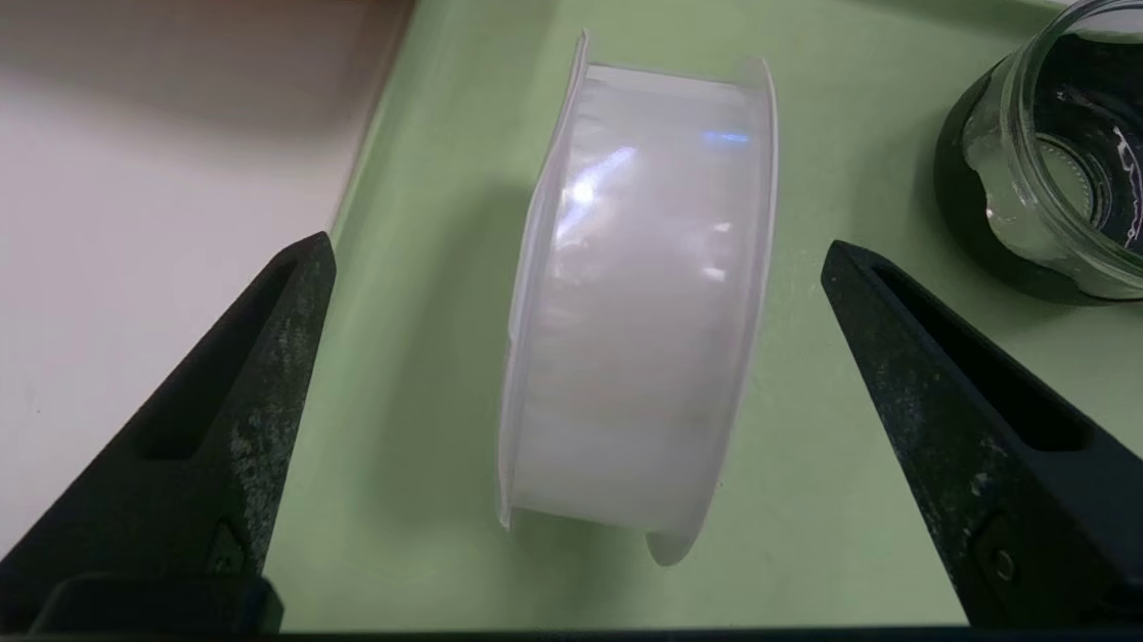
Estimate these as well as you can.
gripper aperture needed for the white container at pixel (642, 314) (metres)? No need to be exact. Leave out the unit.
0.04
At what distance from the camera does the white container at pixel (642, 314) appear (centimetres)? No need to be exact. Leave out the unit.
10
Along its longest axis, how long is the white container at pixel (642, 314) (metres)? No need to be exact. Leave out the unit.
0.08
